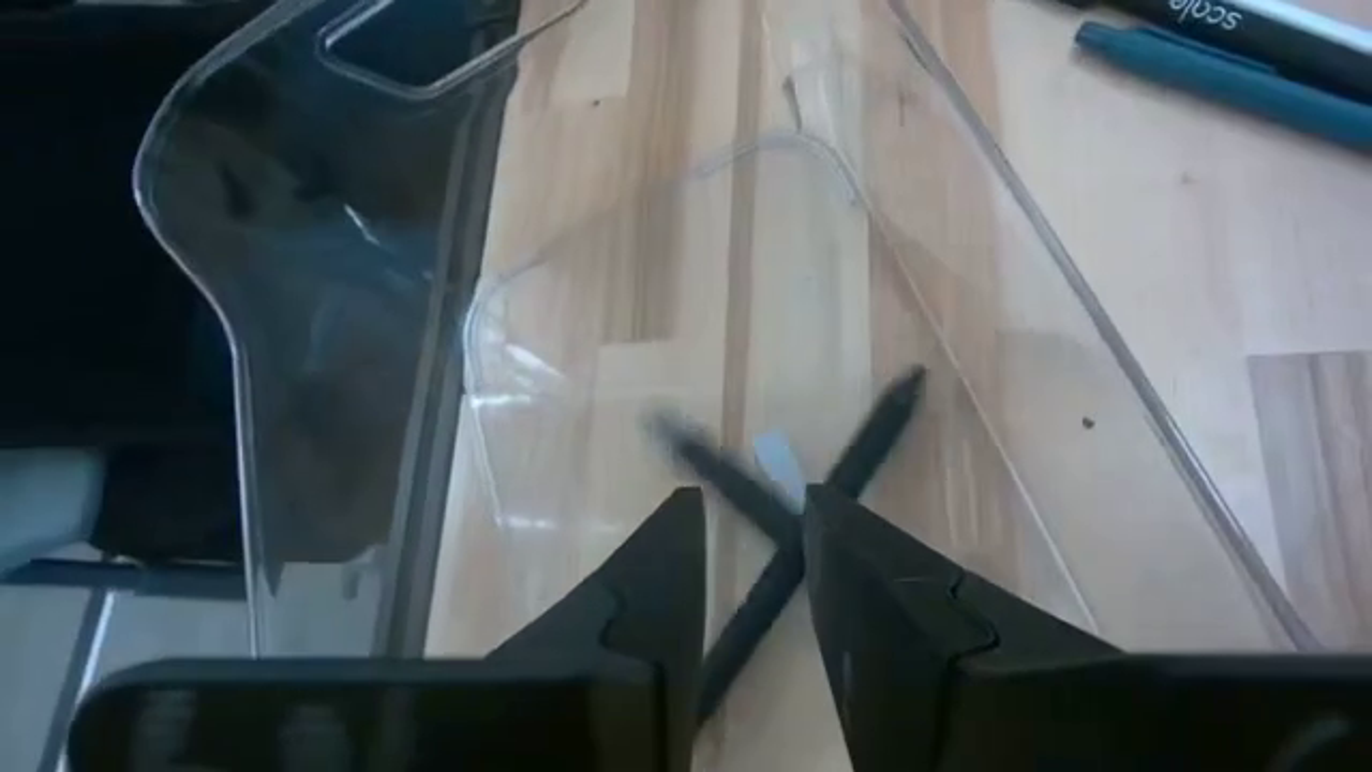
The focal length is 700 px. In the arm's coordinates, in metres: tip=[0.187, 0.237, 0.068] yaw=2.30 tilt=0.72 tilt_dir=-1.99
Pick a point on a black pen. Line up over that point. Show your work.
Black pen: pixel (1317, 50)
Going straight down, the gripper lands at: (834, 543)
Error right in the image ≈ 0.129 m
Error up in the image ≈ 0.118 m
Image right, in the arm's axes = (cos(yaw), sin(yaw)) = (cos(2.30), sin(2.30)) = (-0.666, 0.746)
Image up, in the arm's axes = (-sin(yaw), cos(yaw)) = (-0.746, -0.666)
Move = error right * image right + error up * image up = 0.129 * (-0.666, 0.746) + 0.118 * (-0.746, -0.666) = (-0.174, 0.018) m
New position = tip + move = (0.187, 0.237) + (-0.174, 0.018) = (0.013, 0.255) m
Distance to move = sqrt((-0.174)^2 + 0.018^2) = 0.175 m
Lined up to begin with (within 0.02 m)? 0.175 >= 0.02, so no
